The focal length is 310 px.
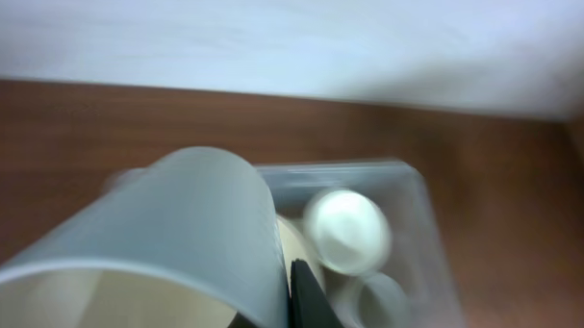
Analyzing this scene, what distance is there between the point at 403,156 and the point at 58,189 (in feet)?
1.934

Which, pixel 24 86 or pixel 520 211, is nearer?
pixel 24 86

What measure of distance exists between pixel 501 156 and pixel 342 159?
41.1cm

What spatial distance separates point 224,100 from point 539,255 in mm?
699

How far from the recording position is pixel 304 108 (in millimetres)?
607

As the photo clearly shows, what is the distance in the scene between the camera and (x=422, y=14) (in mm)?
463

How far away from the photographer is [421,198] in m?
0.443

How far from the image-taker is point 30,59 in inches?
17.46

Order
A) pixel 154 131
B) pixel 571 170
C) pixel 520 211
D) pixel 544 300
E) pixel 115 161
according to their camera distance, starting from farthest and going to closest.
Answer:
pixel 571 170 → pixel 520 211 → pixel 544 300 → pixel 154 131 → pixel 115 161

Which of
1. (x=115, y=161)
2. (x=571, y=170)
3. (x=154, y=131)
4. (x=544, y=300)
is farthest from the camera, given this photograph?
(x=571, y=170)

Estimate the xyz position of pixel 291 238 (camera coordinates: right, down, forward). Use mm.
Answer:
(-1, 102, 431)

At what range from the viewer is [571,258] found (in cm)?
65.7

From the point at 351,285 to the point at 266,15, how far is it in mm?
391

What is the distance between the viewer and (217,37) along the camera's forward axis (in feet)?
1.490

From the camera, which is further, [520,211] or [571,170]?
[571,170]

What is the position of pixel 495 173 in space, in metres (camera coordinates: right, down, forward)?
(0.452, 0.021, 0.691)

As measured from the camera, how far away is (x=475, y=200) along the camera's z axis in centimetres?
64.1

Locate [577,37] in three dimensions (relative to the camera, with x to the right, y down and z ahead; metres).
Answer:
(0.498, -0.220, 0.547)

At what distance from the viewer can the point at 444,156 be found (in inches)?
26.19

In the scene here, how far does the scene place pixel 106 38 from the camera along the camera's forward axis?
1.414 feet

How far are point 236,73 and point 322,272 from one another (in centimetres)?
35.5

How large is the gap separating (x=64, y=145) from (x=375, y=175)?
0.457 metres

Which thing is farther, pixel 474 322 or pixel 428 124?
pixel 428 124
